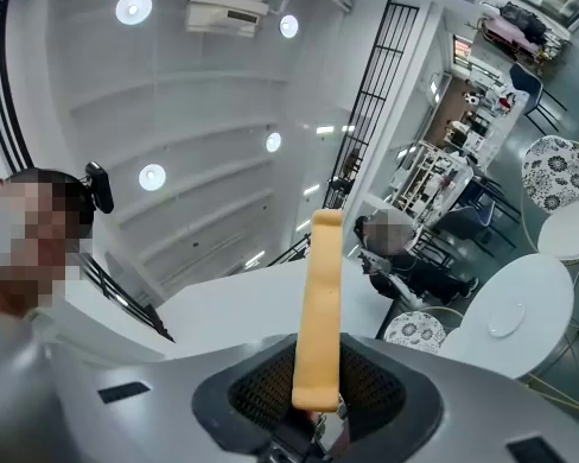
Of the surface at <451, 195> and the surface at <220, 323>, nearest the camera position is the surface at <451, 195>.
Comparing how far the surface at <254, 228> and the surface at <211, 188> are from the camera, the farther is the surface at <254, 228>.
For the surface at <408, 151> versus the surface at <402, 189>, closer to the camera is the surface at <402, 189>.
